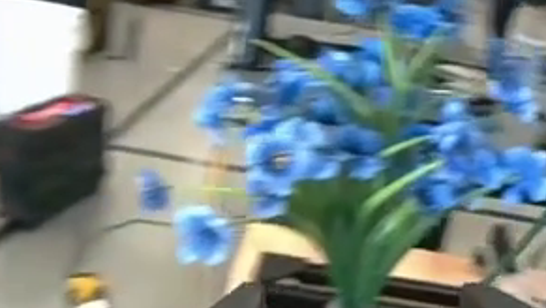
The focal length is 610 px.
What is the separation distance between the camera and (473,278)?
2.496 ft

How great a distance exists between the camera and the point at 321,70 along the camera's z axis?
37.0 centimetres

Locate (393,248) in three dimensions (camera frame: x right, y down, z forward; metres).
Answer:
(0.081, 0.063, 0.399)

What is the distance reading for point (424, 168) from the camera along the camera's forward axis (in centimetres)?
35.2

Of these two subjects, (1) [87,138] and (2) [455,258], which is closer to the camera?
(2) [455,258]

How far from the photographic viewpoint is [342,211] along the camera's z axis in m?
0.380

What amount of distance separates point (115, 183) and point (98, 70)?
63.64 inches

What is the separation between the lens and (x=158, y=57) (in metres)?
4.540

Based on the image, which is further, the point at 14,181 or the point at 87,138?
the point at 87,138

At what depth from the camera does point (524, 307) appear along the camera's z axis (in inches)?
3.48

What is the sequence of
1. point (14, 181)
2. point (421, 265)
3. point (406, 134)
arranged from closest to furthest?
1. point (406, 134)
2. point (421, 265)
3. point (14, 181)

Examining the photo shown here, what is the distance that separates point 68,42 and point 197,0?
293.3cm

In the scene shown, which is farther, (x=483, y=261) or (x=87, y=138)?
(x=87, y=138)

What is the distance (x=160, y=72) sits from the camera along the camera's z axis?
426.6 centimetres

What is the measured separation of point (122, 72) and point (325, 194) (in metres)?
3.972

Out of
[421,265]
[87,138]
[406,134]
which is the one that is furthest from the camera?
[87,138]

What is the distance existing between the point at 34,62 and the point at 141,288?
4.250 ft

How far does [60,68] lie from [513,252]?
2506mm

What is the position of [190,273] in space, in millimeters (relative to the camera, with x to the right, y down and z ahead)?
(-294, 429, 2181)

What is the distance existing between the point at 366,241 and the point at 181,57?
435.3 centimetres

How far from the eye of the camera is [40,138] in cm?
225.9

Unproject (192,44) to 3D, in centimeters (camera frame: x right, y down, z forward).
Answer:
(-63.6, -87.0, 499.5)

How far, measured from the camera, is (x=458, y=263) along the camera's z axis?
791 millimetres
